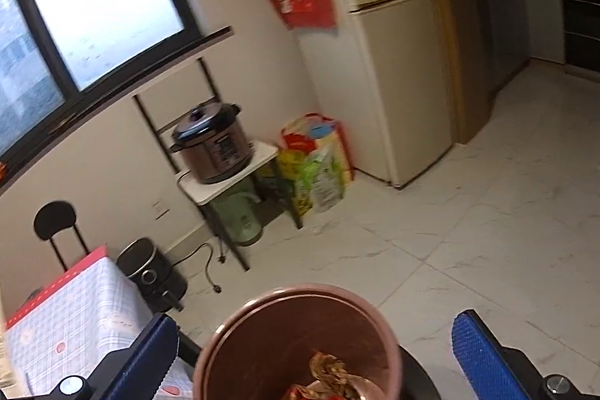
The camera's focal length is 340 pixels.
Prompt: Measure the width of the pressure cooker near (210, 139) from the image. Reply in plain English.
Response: 256 millimetres or so.

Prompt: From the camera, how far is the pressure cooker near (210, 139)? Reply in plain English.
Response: The depth is 1181 millimetres.

